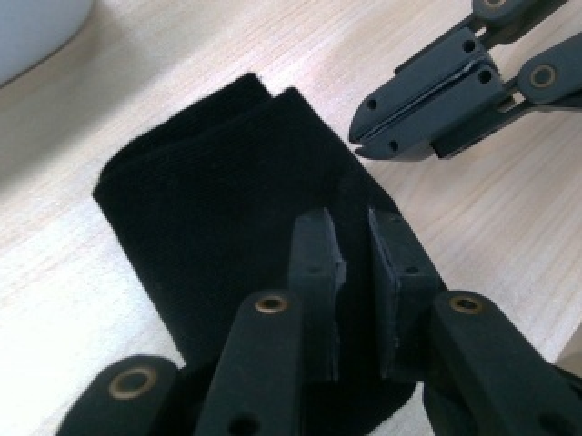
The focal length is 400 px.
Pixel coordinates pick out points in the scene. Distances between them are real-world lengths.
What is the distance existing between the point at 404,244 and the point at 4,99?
13.2 centimetres

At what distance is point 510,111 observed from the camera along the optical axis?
8.7 centimetres

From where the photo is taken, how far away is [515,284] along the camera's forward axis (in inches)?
5.45

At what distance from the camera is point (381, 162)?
142 millimetres

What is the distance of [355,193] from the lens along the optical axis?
9.5 cm

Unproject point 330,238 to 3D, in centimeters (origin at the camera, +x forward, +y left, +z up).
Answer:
(8.3, -0.8, -0.4)

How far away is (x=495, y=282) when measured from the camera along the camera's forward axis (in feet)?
0.450

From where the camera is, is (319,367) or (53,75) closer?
(319,367)

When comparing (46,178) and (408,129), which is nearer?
(408,129)

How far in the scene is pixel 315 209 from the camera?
9.3 centimetres

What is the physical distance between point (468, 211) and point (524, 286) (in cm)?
3.4

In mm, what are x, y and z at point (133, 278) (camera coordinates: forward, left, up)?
(122, 48, -19)

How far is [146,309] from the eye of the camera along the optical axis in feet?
0.394

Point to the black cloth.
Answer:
(224, 226)

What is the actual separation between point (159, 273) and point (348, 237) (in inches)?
1.67

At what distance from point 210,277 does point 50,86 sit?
0.316 ft

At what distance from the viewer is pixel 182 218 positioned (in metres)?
0.084

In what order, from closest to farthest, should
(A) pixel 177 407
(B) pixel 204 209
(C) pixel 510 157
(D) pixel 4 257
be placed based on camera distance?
(A) pixel 177 407, (B) pixel 204 209, (D) pixel 4 257, (C) pixel 510 157
